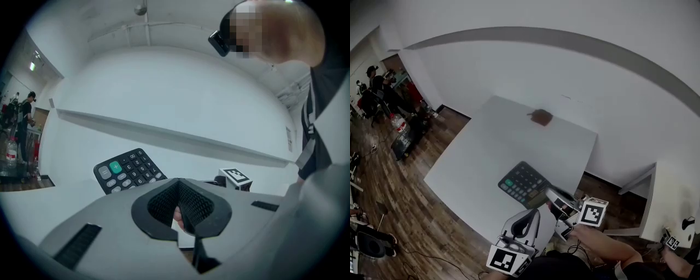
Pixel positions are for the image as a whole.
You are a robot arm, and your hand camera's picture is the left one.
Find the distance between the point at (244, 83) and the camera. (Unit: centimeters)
79.6 cm
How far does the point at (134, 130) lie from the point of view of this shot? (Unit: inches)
31.1 in
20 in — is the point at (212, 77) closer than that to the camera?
no
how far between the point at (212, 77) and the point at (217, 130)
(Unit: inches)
24.8 in
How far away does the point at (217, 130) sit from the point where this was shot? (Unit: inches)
26.9 in
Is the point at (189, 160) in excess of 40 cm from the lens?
yes
